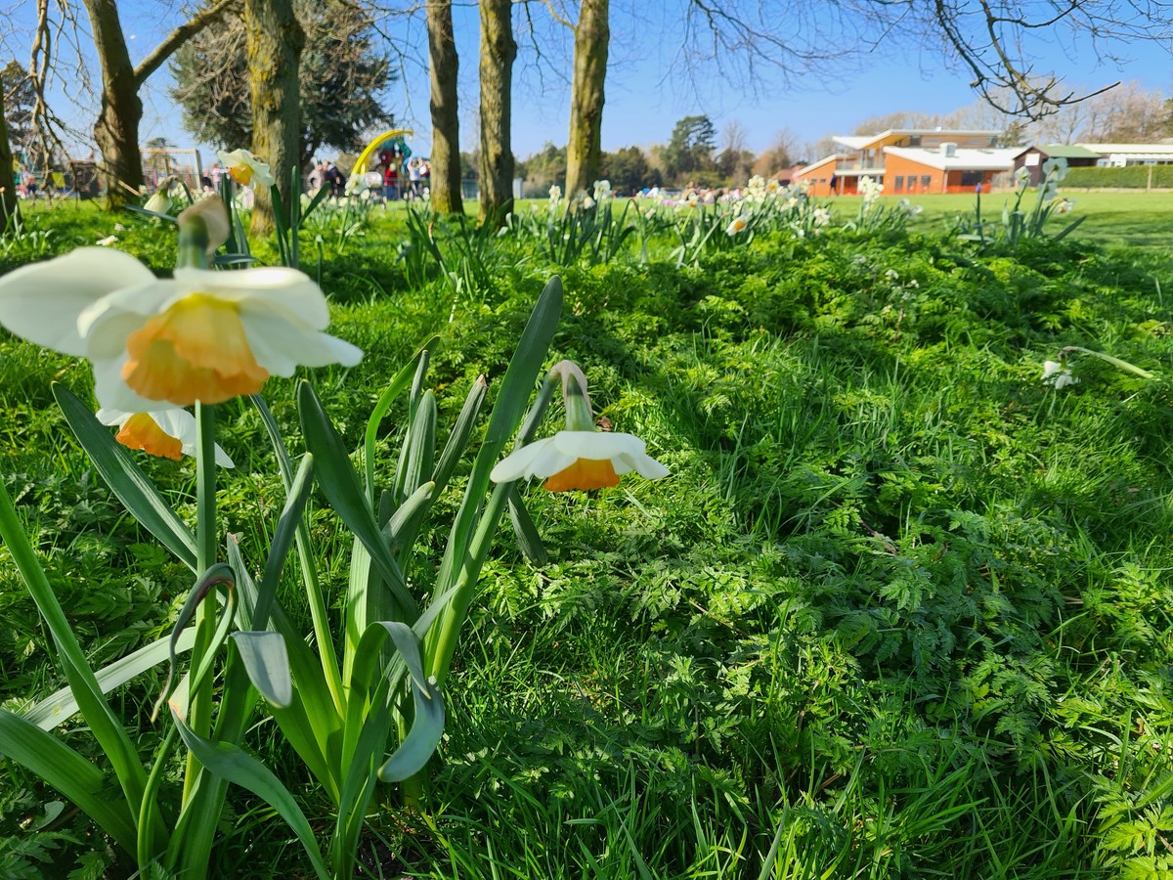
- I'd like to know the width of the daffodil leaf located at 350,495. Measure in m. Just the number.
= 0.016
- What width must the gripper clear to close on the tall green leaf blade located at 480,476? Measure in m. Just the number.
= 0.017
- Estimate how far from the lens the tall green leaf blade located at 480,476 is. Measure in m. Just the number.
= 0.429
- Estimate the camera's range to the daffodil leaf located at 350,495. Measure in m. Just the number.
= 0.384
